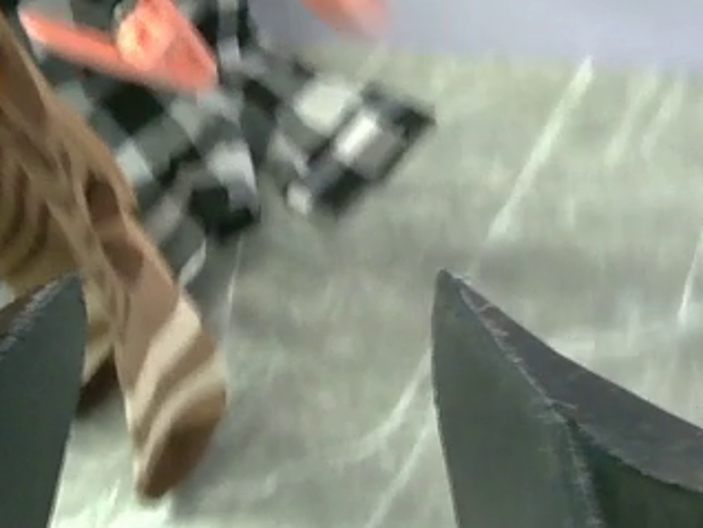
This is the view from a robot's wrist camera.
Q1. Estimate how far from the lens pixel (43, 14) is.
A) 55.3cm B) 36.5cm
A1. A

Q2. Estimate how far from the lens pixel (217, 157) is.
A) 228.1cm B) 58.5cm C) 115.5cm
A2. B

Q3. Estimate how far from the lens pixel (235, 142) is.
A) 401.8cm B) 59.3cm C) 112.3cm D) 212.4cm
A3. B

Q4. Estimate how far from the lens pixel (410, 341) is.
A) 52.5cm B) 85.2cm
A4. A

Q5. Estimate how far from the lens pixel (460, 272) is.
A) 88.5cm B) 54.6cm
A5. B

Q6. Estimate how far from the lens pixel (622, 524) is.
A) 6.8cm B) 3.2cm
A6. A

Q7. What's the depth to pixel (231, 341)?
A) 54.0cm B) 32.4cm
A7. A

